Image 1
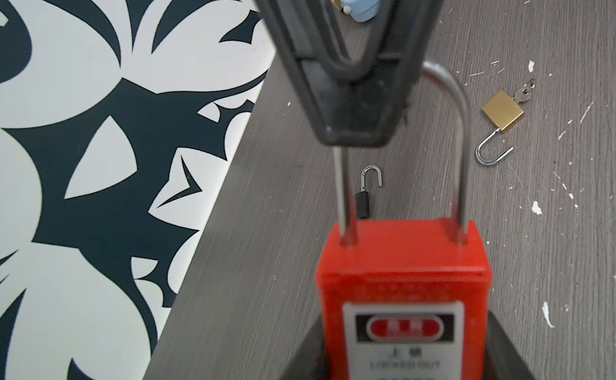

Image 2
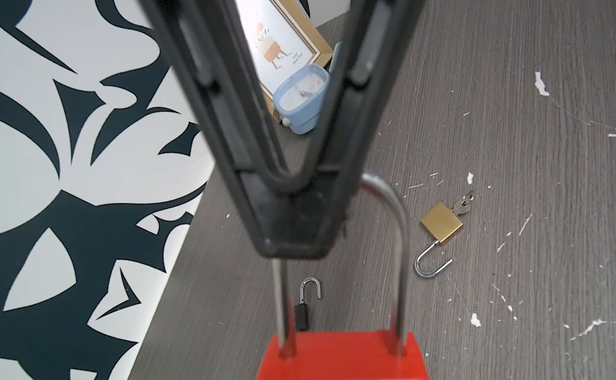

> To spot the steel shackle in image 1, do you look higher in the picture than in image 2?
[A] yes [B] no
A
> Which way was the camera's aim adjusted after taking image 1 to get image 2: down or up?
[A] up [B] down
A
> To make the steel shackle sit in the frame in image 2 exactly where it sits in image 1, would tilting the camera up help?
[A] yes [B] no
B
